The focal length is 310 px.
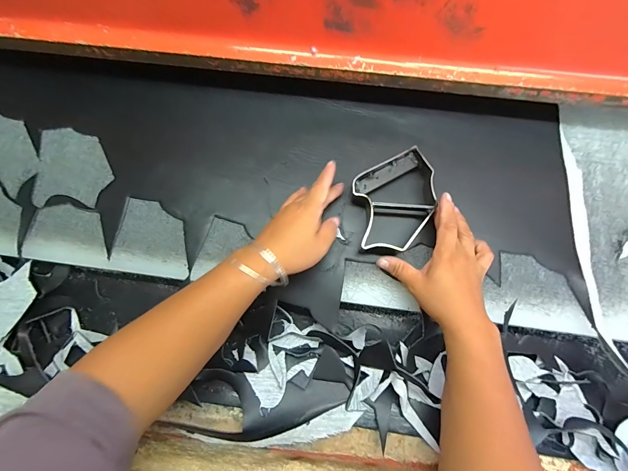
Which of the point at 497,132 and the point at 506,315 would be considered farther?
the point at 497,132

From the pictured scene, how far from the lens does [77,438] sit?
22.3cm

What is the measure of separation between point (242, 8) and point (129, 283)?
0.39m

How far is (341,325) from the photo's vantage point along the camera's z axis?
42.9 cm

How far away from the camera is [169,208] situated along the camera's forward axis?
0.43m

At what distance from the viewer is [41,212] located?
0.43m

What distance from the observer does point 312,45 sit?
0.40 metres

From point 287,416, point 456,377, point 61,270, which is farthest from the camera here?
point 61,270

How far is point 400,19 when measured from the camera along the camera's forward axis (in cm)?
35.5

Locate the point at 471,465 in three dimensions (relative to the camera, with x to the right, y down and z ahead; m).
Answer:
(0.156, 0.229, 0.310)

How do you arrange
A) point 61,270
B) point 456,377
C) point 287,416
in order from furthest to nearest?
1. point 61,270
2. point 287,416
3. point 456,377

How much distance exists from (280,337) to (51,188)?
0.38 metres

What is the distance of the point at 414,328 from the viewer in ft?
1.39

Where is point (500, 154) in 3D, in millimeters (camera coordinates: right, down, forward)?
(269, -116, 450)

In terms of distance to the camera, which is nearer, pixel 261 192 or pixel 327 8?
pixel 327 8

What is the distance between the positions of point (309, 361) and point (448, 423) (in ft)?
0.57

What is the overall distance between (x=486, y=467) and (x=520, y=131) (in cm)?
43.0

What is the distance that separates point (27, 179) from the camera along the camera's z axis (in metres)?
0.44

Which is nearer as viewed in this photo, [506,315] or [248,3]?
[248,3]

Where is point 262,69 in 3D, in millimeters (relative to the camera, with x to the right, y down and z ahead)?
(-70, -225, 422)

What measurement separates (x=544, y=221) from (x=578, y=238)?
47mm

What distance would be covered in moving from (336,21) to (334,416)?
0.47 metres

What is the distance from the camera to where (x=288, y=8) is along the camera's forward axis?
0.36m
